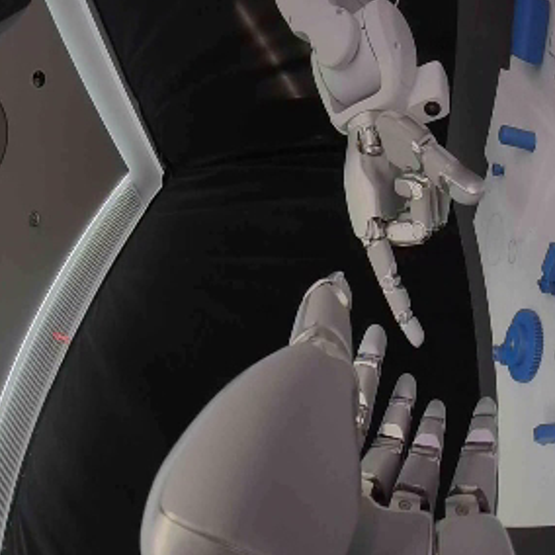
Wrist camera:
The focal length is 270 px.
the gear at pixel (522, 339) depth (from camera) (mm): 175
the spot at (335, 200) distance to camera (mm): 1024
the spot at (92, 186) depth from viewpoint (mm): 1308
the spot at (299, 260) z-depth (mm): 922
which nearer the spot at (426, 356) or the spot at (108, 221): spot at (426, 356)
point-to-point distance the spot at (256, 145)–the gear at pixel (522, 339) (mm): 1384
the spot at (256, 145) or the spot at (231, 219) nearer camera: spot at (231, 219)
